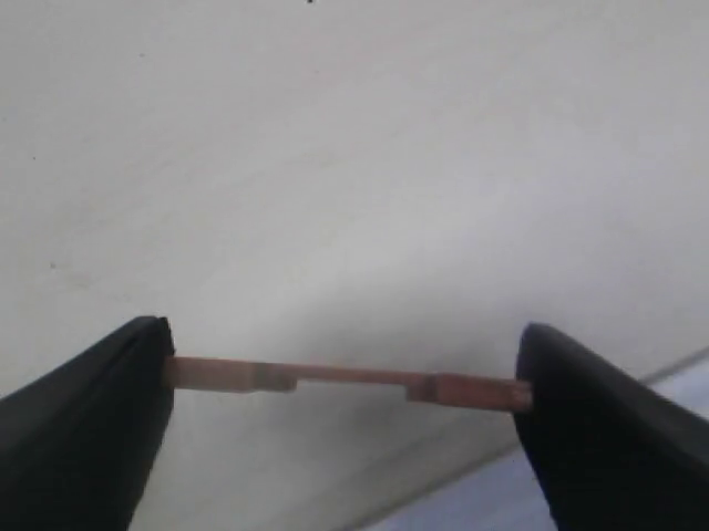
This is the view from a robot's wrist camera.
Identify the one closer to the camera: the tray seen at (476,503) or point (214,260). Tell me briefly.
Answer: Going with the tray seen at (476,503).
Please give distance of point (670,381) from the tray seen at (476,503). I need it in centimetres. Roughly is fine. Answer in a sentence.
Answer: They're about 7 cm apart.
Find the depth of point (83,23). I need it in centimetres. Roughly is fine. Answer in a sentence.
Answer: It's 23 cm away.
How far apart, point to point, are point (185,221) and point (102,103)? I need it in centimetres. Roughly is fine. Tell me briefly.
Answer: 6 cm
For this image, determine the depth of point (670,381). I need it in centimetres. Roughly is fine. Tell me briefly.
Answer: 17 cm from the camera.
Which is nearer to the camera, would you say: point (185,221) or point (583,516)? Tell me briefly.
Answer: Point (583,516), it seems.
Give the depth of point (102,103) relative to the camera. I need it in centimetres. Roughly is fine. Answer in a sentence.
Answer: It's roughly 22 cm from the lens.
